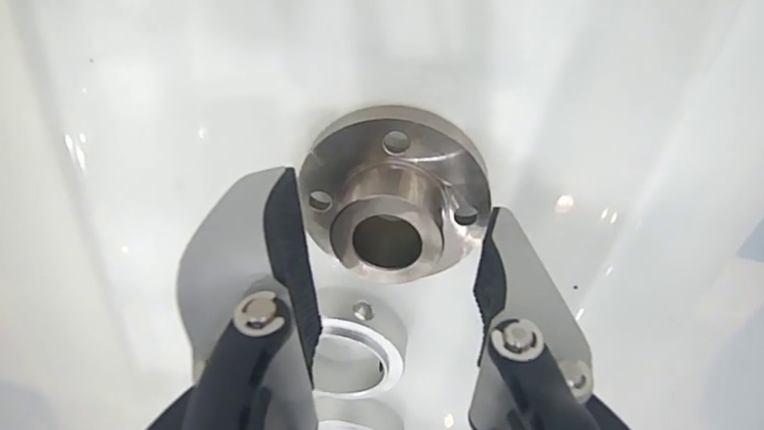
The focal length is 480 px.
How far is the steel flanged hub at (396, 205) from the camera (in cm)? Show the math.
Actual size ≈ 4.8 cm
Opposite edges: (378, 106), (411, 281)
Size in pixels = √((411 − 378)² + (281 − 106)²) = 178 px
Distance from the camera = focal length × actual size ÷ size in pixels = 480 × 4.8 ÷ 178 = 12.9 cm
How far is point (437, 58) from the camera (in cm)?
11.8
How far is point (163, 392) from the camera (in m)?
0.229
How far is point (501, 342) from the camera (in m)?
0.088
